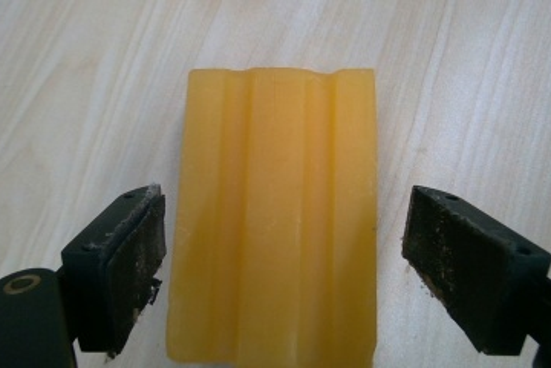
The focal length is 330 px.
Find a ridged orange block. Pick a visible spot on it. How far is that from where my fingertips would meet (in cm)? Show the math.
Where the fingertips would meet: at (284, 206), depth ~ 11.4 cm
Ridged orange block: at (276, 213), depth ~ 11.4 cm
Ahead = object depth - fingertip depth = 11.4 - 11.4 = 0.0 cm
Right of the fingertips ~ -0.3 cm
Down from the fingertips ~ 0.3 cm
Straight-line distance = sqrt(ahead**2 + right**2 + down**2) = sqrt(0.0**2 + (-0.3)**2 + 0.3**2) = 0.4 cm
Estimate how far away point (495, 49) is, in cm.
14.8
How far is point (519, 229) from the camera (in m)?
0.136
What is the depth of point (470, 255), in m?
0.073
